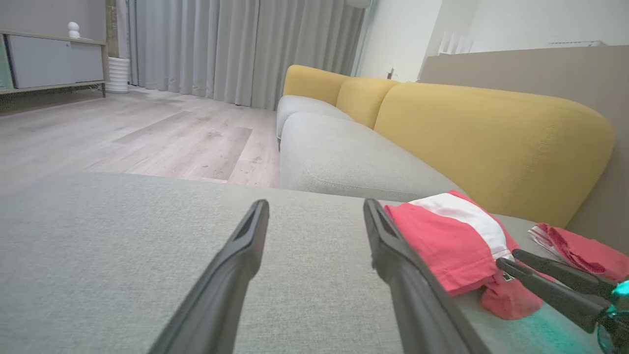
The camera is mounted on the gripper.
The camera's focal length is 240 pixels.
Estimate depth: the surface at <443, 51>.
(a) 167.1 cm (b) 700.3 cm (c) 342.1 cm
a
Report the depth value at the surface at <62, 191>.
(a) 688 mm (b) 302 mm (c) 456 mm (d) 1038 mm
b
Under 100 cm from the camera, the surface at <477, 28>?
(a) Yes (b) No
b
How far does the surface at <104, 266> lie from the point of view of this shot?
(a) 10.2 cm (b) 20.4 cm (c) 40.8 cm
b
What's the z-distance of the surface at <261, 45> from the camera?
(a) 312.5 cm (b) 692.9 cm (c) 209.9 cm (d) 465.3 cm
a
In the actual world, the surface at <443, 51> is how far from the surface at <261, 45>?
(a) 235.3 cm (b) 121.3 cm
a
